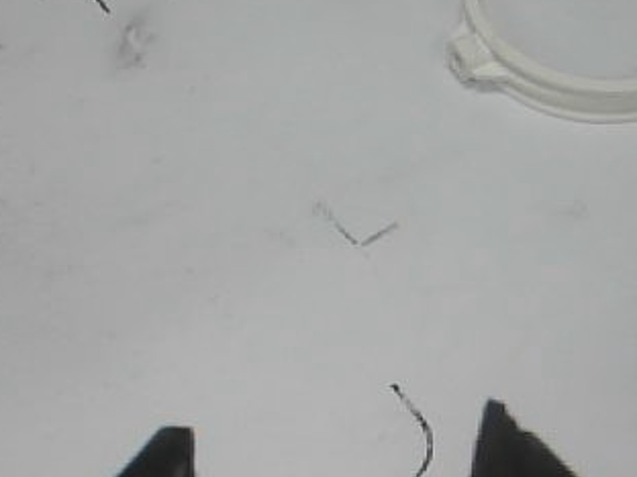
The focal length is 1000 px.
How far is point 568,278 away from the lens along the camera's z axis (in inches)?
15.08

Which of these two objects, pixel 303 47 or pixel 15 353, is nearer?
pixel 15 353

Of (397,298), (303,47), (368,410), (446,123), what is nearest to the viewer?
(368,410)

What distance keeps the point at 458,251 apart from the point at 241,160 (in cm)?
10.0

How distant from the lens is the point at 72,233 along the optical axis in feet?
1.34

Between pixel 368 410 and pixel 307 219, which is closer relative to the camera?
pixel 368 410

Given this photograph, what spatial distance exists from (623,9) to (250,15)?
0.17 metres

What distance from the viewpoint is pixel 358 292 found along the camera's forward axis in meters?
0.39

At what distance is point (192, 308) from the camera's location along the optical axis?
38.7cm

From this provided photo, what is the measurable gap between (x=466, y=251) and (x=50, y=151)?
0.18m

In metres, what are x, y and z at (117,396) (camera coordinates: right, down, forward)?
(-0.074, 0.058, 0.369)

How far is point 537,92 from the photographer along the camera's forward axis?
1.383 feet

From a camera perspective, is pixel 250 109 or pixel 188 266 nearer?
pixel 188 266

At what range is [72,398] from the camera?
0.37 metres

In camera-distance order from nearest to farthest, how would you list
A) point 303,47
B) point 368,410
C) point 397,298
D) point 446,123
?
point 368,410 → point 397,298 → point 446,123 → point 303,47

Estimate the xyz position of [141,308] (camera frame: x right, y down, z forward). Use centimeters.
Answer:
(-6.8, 2.7, 38.8)

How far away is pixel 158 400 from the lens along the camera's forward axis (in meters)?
0.37

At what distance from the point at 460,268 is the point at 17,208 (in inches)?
7.18

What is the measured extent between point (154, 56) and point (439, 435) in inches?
8.58

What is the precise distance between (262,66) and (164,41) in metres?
0.05

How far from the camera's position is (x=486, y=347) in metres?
0.37

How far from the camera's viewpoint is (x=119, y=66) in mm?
454

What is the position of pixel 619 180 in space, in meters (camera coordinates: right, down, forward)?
(0.123, -0.024, 0.406)
